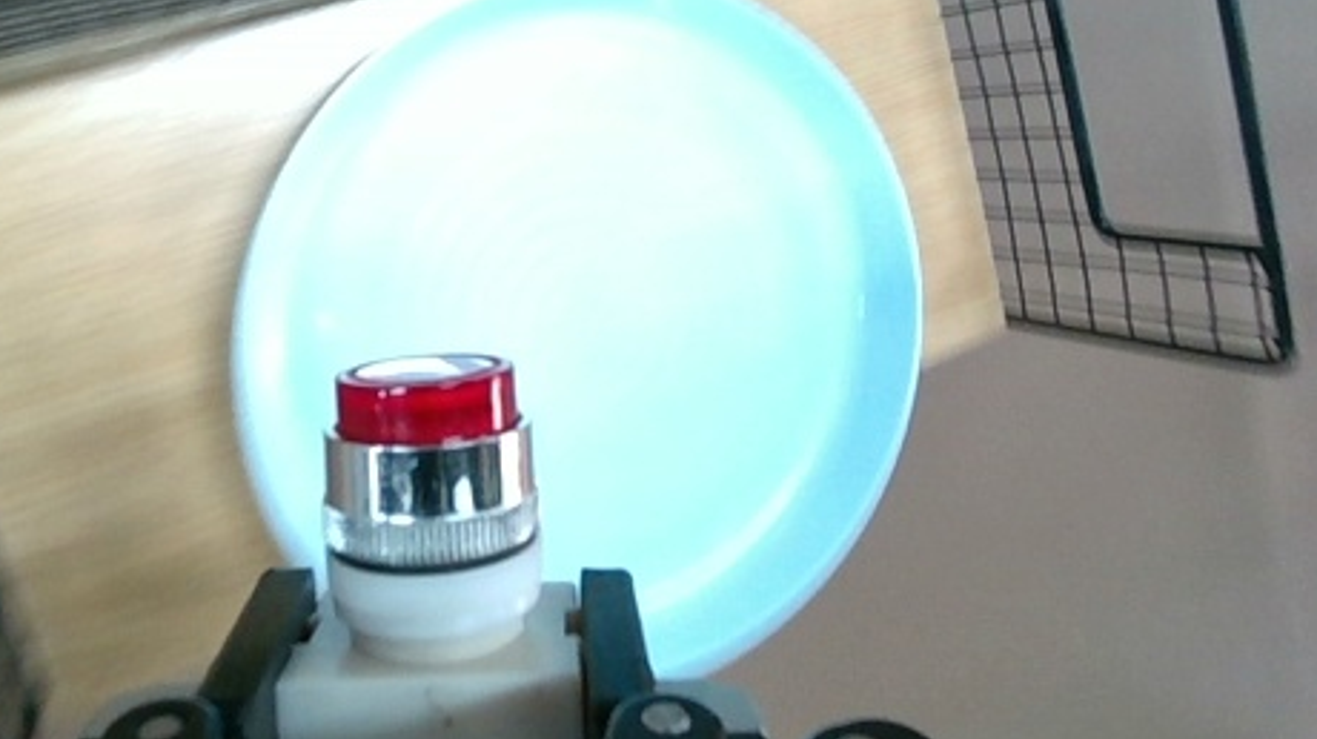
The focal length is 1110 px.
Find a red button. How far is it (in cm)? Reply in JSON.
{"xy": [428, 399], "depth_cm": 14.2}
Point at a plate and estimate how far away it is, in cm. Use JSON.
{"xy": [611, 184], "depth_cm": 30.4}
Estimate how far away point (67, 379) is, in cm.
26.5
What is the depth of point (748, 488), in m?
0.324
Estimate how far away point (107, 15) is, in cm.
24.5
